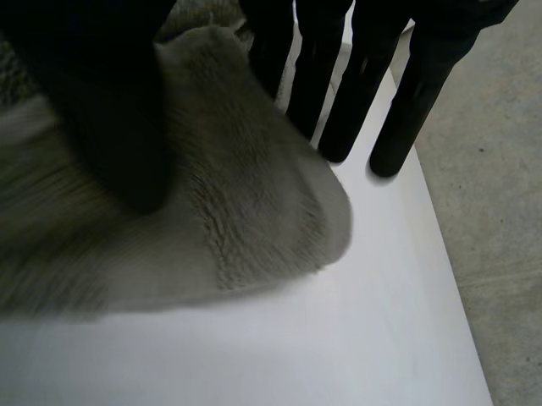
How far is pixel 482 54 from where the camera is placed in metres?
0.620

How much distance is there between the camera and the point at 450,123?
615 millimetres

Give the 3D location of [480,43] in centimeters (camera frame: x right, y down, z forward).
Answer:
(40.6, -30.0, 63.1)

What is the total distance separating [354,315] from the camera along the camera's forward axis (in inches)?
9.30

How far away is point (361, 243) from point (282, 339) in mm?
139

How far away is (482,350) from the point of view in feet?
1.522

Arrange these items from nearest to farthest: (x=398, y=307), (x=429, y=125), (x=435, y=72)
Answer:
(x=435, y=72)
(x=398, y=307)
(x=429, y=125)

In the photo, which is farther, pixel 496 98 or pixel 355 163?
pixel 496 98

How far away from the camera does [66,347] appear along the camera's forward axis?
0.103m

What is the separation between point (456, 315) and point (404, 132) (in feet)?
1.401

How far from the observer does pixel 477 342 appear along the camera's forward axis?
47.2 centimetres

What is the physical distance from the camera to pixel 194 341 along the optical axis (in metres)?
0.136

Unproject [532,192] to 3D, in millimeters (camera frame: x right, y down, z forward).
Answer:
(392, -12, 490)

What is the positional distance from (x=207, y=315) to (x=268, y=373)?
0.145ft

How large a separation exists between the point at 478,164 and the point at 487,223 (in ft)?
0.346

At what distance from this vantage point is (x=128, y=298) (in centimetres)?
12.1

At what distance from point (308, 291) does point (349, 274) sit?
0.191 feet

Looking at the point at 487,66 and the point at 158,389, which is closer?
the point at 158,389

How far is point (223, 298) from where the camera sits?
0.155m

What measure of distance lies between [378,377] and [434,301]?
196mm

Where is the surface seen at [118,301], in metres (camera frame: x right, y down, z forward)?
(-0.054, 0.036, 0.118)

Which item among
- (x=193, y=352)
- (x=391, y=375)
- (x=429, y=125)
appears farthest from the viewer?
(x=429, y=125)
